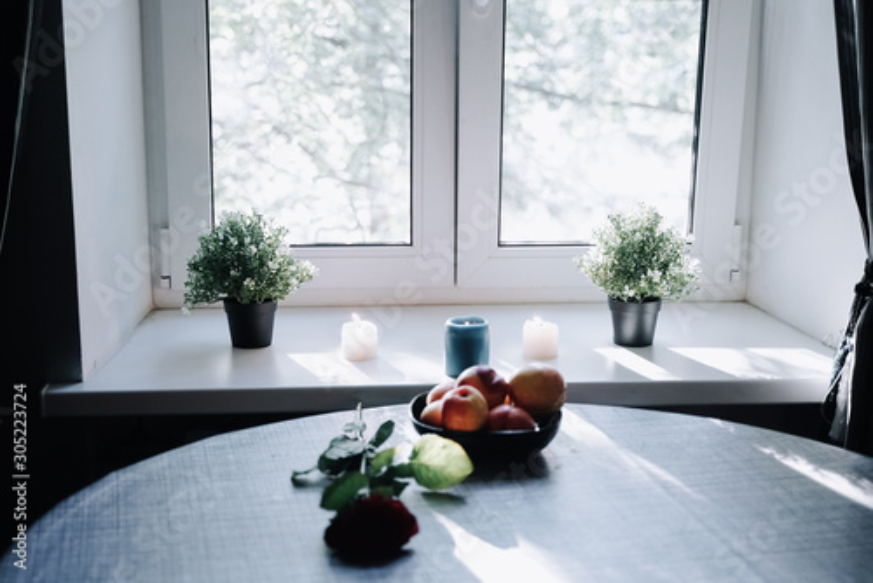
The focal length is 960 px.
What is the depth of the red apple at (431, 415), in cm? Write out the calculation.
Endpoints: (437, 400), (437, 427)
Physical span ≈ 4.0 cm
Apparent span = 427 - 400 = 27 px
Distance from the camera = focal length * physical span / apparent span = 960 * 4.0 / 27 = 142.2 cm
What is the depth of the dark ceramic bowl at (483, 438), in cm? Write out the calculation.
Endpoints: (410, 413), (558, 432)
Physical span ≈ 21.5 cm
Apparent span = sqrt((558 - 410)^2 + (432 - 413)^2) = 149 px
Distance from the camera = focal length * physical span / apparent span = 960 * 21.5 / 149 = 138.5 cm
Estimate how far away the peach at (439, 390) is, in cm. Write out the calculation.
Endpoints: (426, 403), (454, 379)
Physical span ≈ 5.7 cm
Apparent span = sqrt((454 - 426)^2 + (403 - 379)^2) = 37 px
Distance from the camera = focal length * physical span / apparent span = 960 * 5.7 / 37 = 147.9 cm
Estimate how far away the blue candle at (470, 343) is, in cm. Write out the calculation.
Endpoints: (455, 316), (455, 378)
Physical span ≈ 11.7 cm
Apparent span = 378 - 316 = 62 px
Distance from the camera = focal length * physical span / apparent span = 960 * 11.7 / 62 = 181.2 cm
